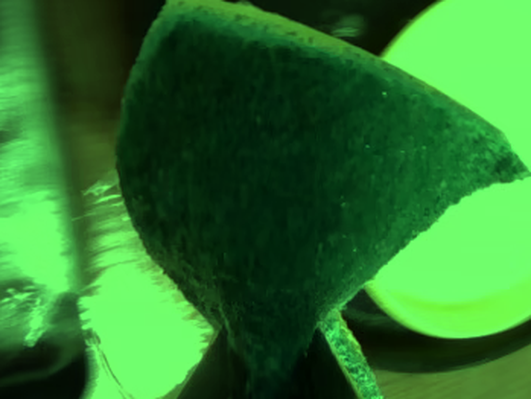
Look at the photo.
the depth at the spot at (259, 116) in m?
About 0.080m.
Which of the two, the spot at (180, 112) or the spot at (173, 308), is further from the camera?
The spot at (173, 308).
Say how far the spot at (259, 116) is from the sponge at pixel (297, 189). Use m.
About 0.013m.
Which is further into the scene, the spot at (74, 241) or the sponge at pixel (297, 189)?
The spot at (74, 241).
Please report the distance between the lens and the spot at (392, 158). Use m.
About 0.082m.
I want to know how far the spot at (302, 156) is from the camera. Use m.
About 0.080m.
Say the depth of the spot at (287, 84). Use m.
About 0.079m.
